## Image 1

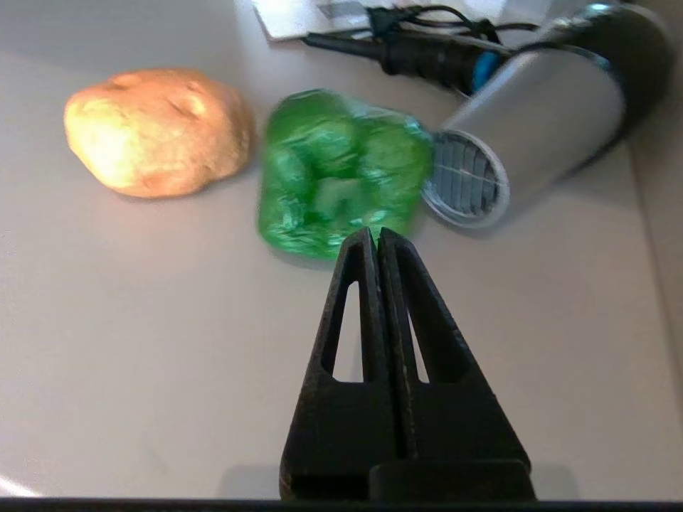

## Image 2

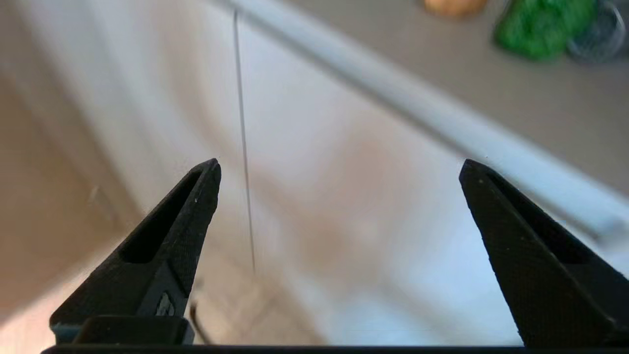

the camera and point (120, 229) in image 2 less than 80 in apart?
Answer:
Yep
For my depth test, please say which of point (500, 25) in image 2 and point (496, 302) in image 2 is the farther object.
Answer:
Point (496, 302) in image 2
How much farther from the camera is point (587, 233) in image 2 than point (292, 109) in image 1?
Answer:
3.6 in
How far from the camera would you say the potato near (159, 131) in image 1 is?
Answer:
8.5 in
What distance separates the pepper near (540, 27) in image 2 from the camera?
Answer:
11.4 in
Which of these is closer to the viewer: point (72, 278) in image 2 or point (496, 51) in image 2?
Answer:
Point (496, 51) in image 2
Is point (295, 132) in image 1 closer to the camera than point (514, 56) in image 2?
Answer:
Yep
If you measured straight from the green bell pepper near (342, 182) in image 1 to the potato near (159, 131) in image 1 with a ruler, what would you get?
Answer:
3.8 in
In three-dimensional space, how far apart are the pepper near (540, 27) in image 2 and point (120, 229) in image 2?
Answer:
55.4 in
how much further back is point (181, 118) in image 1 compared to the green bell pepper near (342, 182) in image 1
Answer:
1.4 in
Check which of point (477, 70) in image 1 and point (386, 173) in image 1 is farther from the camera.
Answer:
Point (477, 70) in image 1
